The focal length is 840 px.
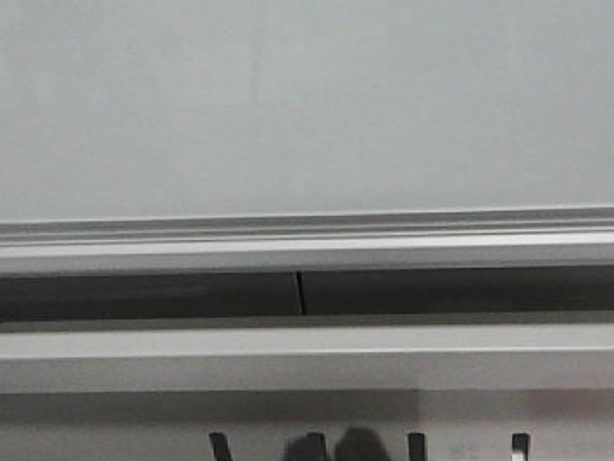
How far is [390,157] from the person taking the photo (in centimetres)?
27.7

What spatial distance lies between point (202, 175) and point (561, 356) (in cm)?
14.3

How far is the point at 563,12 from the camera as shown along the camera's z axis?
0.803ft

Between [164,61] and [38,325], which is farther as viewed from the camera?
[38,325]

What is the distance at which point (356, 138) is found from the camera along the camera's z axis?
0.273m

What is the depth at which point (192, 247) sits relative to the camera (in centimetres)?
29.3

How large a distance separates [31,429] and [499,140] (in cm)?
23.0

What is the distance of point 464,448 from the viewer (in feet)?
1.141

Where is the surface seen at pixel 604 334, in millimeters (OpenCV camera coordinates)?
(108, 38, 303)

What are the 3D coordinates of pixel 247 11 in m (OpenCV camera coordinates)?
(-0.017, -0.064, 0.250)

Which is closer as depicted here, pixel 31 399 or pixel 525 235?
pixel 525 235

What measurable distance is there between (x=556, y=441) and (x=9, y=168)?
0.236 metres

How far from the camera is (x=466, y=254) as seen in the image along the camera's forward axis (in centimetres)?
29.0

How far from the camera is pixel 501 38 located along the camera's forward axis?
0.821ft

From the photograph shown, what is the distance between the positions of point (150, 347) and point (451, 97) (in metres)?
0.150

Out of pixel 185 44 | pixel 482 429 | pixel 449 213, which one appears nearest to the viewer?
pixel 185 44

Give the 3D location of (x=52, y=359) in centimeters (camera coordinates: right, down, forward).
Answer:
(-9.7, 5.0, 32.7)

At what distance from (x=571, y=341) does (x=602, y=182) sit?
5.9cm

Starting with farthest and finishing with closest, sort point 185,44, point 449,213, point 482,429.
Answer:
point 482,429 > point 449,213 > point 185,44

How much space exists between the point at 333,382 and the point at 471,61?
0.444 ft

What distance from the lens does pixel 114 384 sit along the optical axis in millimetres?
340

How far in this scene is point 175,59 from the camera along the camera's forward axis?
0.259 metres

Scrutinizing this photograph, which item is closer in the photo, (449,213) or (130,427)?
(449,213)
